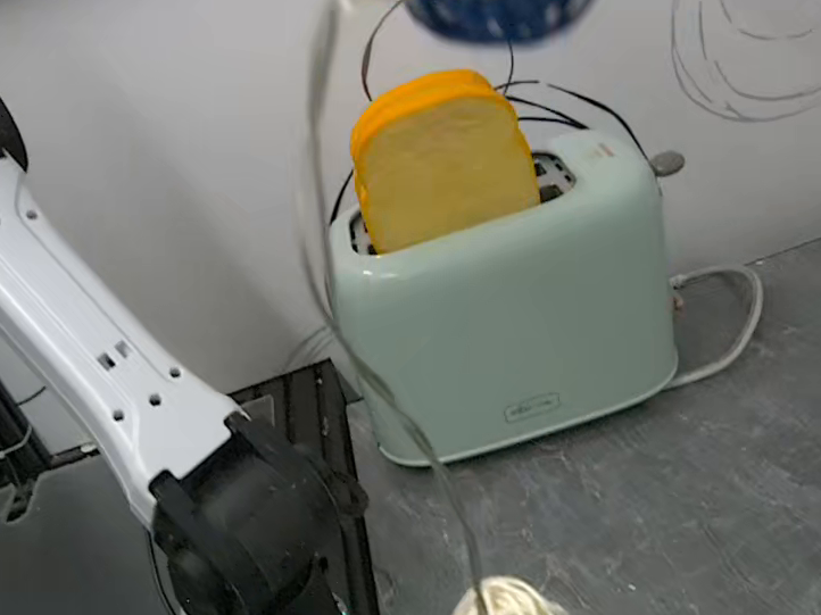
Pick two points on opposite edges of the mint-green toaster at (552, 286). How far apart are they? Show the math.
Actual size ≈ 21.0 cm
Edge pixels: (362, 358), (664, 244)
Size in the image = √((664 - 362)² + (358 - 244)²) = 323 px
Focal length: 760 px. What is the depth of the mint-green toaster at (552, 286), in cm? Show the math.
Depth = focal length × actual size / size in the image = 760 × 21.0 / 323 = 49.4 cm
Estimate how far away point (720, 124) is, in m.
0.67
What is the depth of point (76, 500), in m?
0.66
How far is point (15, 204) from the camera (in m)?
0.38
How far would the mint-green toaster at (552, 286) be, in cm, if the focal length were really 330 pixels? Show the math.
Depth = focal length × actual size / size in the image = 330 × 21.0 / 323 = 21.5 cm
